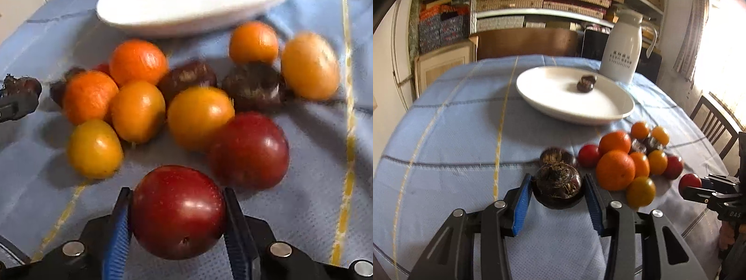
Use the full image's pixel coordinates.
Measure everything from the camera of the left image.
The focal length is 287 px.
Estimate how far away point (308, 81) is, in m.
0.156
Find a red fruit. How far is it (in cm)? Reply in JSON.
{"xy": [178, 210], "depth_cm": 9.8}
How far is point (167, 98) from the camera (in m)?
0.194
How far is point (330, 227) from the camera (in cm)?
11.7
